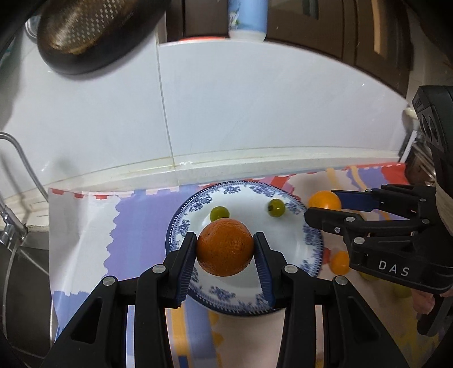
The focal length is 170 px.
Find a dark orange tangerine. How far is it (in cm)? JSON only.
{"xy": [224, 248], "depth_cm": 10.2}
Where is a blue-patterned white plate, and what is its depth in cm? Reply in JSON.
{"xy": [313, 243], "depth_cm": 21.2}
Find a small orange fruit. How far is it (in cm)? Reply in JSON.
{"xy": [339, 261], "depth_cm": 17.4}
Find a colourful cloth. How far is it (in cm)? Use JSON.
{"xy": [85, 226], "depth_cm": 23.7}
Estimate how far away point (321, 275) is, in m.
0.18
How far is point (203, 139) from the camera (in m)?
0.27
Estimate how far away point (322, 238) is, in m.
0.21
